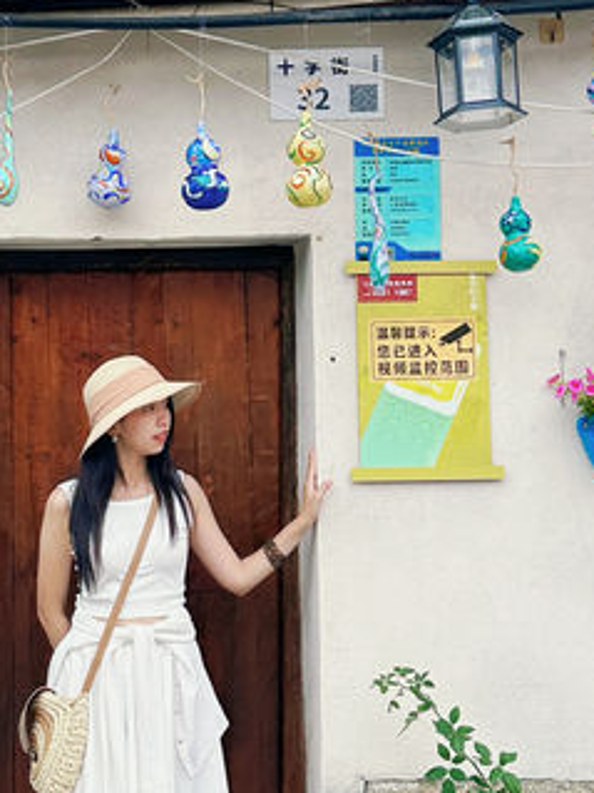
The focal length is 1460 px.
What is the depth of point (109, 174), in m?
4.414
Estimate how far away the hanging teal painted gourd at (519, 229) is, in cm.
428.9
